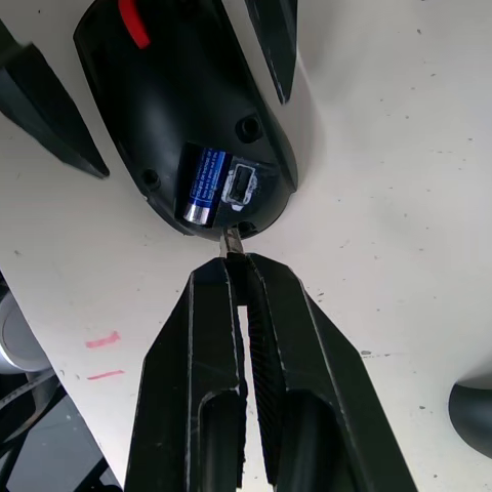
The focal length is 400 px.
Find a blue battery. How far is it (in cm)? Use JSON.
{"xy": [204, 186], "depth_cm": 14.7}
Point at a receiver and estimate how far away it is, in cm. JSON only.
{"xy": [228, 243], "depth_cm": 13.4}
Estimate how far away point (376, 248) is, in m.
0.169
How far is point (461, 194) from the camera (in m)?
0.155
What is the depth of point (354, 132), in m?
0.156
